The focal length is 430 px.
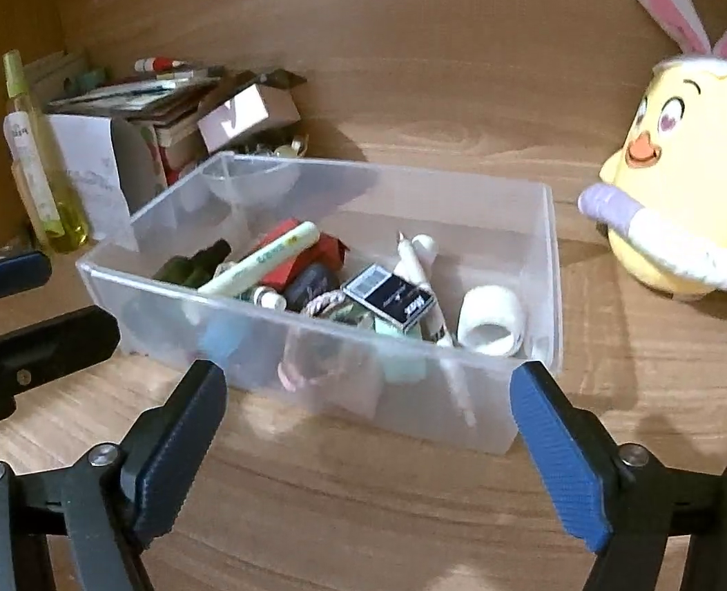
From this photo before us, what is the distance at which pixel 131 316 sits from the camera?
228 mm

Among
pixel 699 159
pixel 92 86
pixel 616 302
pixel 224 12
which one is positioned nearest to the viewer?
pixel 699 159

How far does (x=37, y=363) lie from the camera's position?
9.7cm

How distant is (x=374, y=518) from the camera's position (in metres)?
0.179

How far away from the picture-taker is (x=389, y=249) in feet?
1.082

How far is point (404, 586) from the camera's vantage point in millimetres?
151

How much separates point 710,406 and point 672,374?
0.036m

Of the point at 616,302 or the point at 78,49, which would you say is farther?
the point at 78,49

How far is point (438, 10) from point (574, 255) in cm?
23.9

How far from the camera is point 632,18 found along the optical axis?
0.819 feet

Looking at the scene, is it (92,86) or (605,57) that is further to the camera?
(92,86)

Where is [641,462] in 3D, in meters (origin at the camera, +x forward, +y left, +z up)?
(0.070, -0.057, -0.036)

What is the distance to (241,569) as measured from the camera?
15.9 cm

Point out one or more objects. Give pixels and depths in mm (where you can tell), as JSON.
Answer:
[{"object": "tape roll", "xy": [491, 318], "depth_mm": 224}, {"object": "clear plastic bin", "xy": [547, 269]}, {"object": "yellow bunny-eared plush", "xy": [699, 185], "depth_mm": 195}, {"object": "dark barcode box", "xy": [390, 297], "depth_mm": 238}, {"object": "white tube", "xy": [263, 258], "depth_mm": 253}]

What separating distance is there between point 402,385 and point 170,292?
119 mm

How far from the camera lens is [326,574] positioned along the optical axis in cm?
15.8

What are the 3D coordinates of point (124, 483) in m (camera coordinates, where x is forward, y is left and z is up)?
(0.068, 0.046, -0.038)

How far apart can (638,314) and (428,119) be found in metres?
0.253
